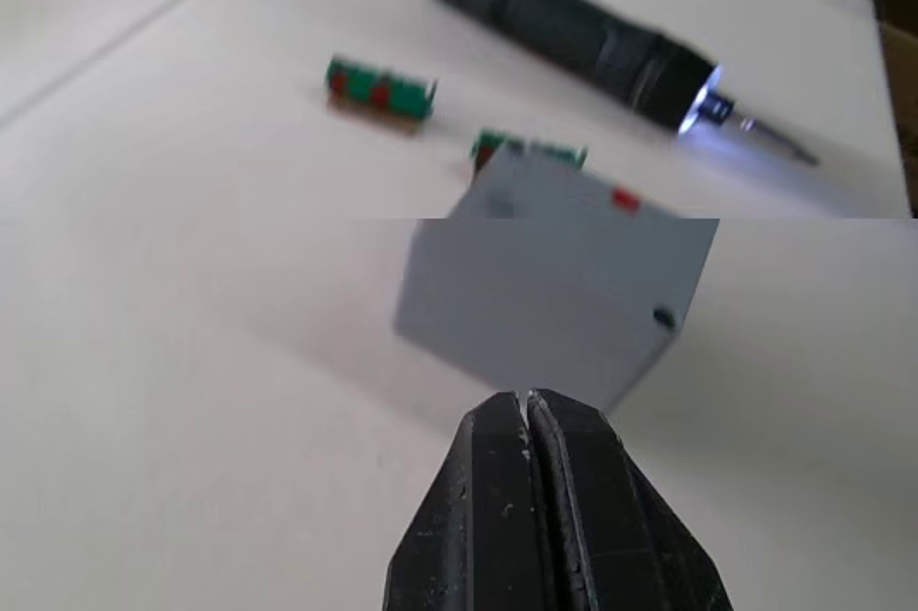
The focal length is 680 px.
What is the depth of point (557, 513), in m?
0.069
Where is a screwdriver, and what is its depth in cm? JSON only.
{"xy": [655, 74], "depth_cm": 34.5}
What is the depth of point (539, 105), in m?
0.350
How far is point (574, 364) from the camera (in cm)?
21.6
